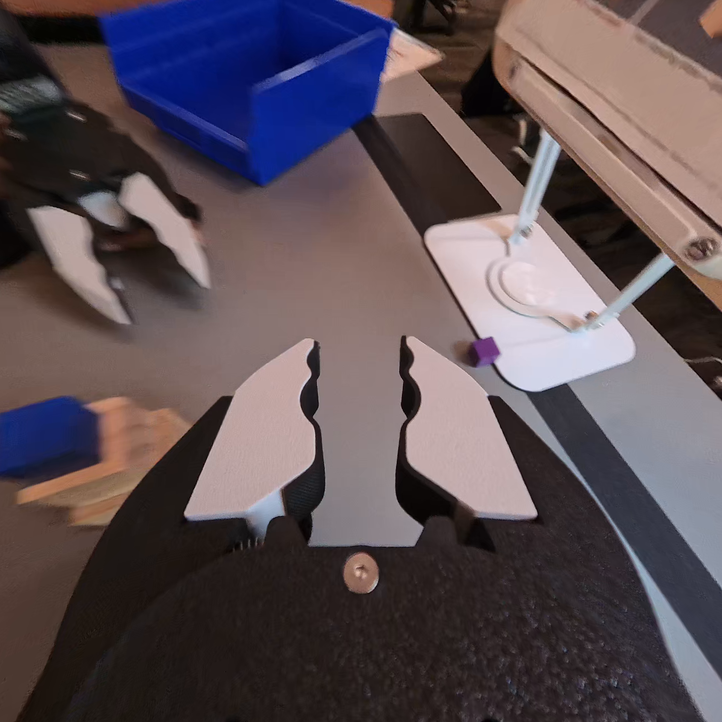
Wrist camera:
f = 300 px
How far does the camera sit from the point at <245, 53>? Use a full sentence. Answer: The z-distance from the camera to the point at <245, 53> is 45.5 cm.
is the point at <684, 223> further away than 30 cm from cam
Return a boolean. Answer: False
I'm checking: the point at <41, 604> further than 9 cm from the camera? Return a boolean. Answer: True
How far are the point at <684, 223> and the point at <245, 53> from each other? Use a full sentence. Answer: The distance of the point at <684, 223> from the point at <245, 53> is about 59.8 cm.
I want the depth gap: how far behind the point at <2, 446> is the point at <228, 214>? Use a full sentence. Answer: Depth-wise, the point at <228, 214> exceeds the point at <2, 446> by 23.3 cm.
